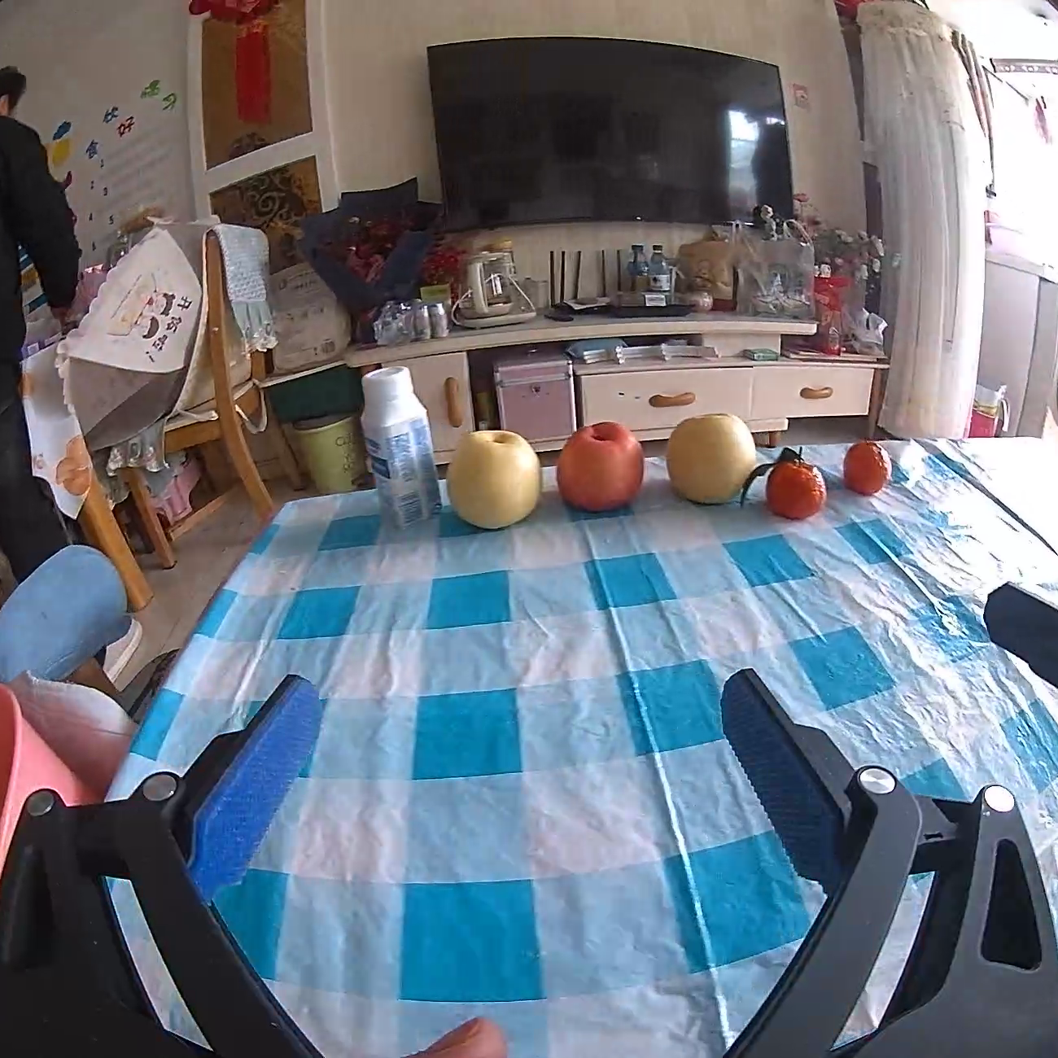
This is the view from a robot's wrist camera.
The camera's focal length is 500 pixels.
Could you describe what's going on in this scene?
A gripper reaches over a table with a checked cloth, where a row of fruit and a bottle stand near the far edge. Behind it is a lived-in room with a cabinet, flowers, a wooden chair and a long curtain. Someone in dark clothes is partly visible at the left.
Quick one: depth of the red apple at [601, 466]? Roughly is fine.
394 mm
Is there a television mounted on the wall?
Yes, there is.
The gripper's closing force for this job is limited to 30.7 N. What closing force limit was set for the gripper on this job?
The closing force is limited to 30.7 N.
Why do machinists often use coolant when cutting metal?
Coolant carries away heat and reduces friction, which helps the cutting tool last longer.
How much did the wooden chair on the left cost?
I can't tell the chair's price from a photo.
